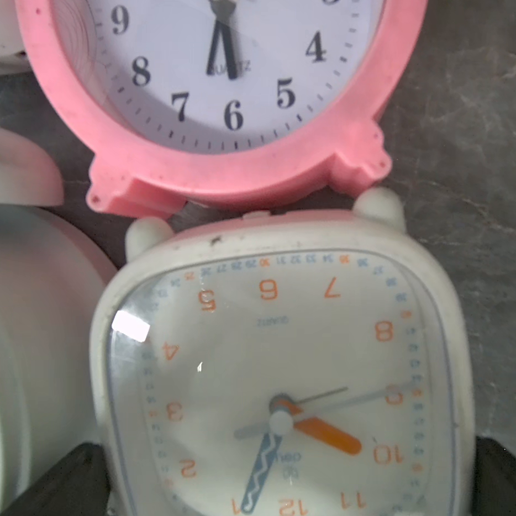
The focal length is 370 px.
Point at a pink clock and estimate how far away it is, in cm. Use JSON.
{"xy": [220, 38], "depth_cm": 10.3}
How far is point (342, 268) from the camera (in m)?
0.087
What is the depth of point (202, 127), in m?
0.105
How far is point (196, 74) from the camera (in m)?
0.104
